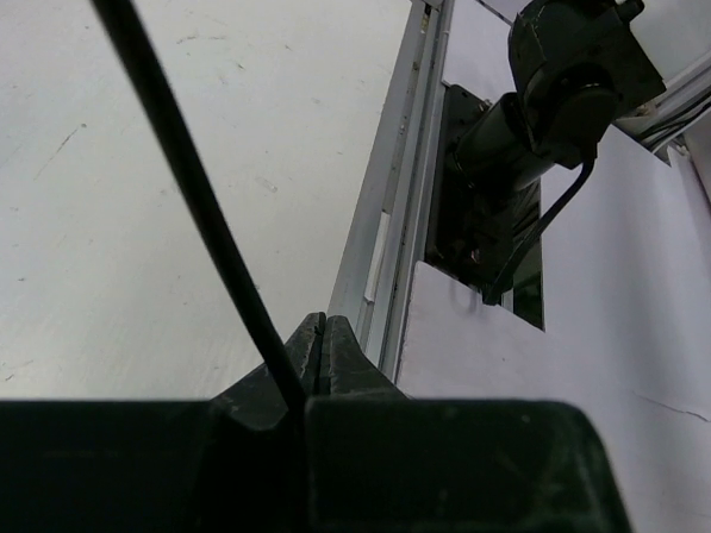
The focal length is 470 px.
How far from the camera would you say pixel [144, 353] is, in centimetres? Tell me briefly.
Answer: Pixel [144, 353] lies at roughly 20.1 centimetres from the camera.
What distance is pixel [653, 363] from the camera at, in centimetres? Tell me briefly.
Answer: The z-distance from the camera to pixel [653, 363] is 40.5 centimetres.
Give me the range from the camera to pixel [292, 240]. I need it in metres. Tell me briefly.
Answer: Pixel [292, 240] is at a depth of 0.269 metres.
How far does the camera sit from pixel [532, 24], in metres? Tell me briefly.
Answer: Looking through the camera, pixel [532, 24] is about 0.279 metres away.
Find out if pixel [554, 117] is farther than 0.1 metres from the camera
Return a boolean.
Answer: True
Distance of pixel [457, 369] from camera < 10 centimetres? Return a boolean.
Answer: False
